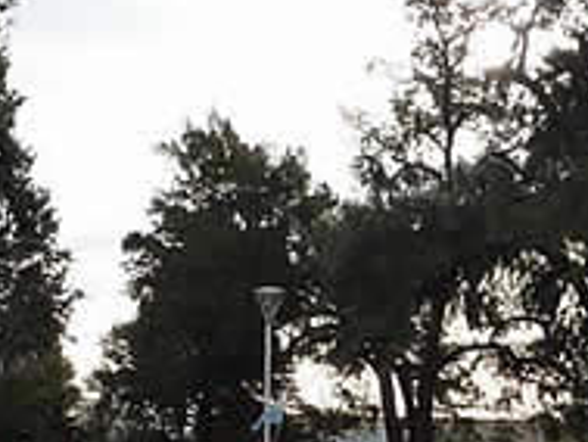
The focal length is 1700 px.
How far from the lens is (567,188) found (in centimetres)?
3129

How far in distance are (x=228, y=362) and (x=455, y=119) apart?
1744cm

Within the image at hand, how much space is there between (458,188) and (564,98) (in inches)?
123

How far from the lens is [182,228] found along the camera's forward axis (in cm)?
5555

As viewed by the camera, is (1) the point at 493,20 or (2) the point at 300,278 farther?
(2) the point at 300,278

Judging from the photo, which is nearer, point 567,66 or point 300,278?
point 567,66

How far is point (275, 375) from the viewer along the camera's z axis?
5203cm

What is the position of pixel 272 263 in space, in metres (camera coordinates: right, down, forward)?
(-0.68, 1.35, 54.35)

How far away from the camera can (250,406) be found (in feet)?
176

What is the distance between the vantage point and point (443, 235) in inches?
1382

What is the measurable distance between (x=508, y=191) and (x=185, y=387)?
21.3m

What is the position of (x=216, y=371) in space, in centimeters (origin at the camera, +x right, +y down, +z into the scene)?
(-242, 474, 5343)

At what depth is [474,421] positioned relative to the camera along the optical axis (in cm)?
4269

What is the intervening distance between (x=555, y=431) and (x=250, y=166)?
20301 millimetres

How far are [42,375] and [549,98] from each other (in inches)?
771

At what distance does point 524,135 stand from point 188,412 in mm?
22235

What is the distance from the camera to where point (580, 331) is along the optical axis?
3571 centimetres

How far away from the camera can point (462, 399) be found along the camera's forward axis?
42.1 metres

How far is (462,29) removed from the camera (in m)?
38.6

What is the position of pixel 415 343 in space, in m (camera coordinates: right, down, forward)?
(2.75, 2.79, 38.33)
